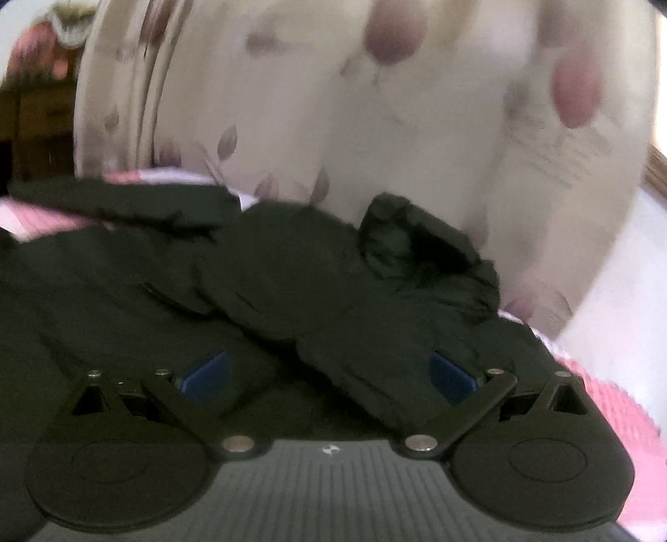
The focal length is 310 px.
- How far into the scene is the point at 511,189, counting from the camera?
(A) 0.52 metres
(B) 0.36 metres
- (B) 0.36 metres
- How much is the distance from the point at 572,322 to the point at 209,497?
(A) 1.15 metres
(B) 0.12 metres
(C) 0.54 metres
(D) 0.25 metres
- (C) 0.54 metres
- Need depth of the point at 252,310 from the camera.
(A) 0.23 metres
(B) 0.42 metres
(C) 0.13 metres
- (A) 0.23 metres
